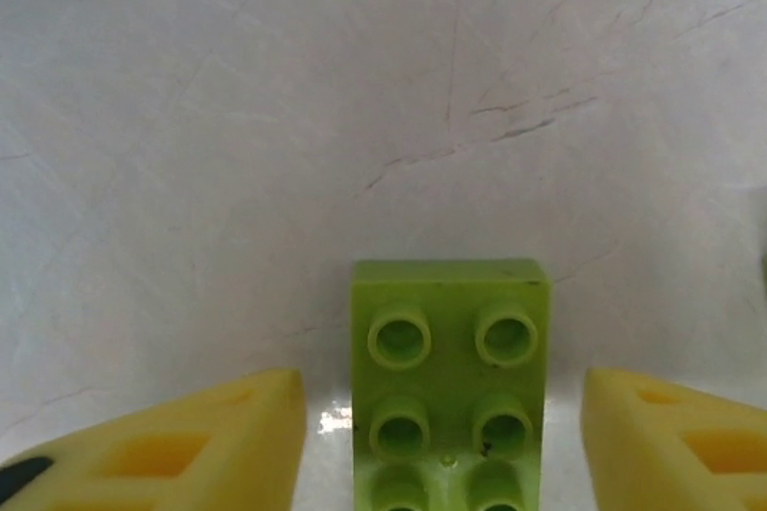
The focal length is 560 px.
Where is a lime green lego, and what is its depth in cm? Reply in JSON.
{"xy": [447, 391], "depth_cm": 8.9}
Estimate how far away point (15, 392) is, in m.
0.10
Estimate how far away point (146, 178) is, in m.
0.09
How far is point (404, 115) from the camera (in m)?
0.09
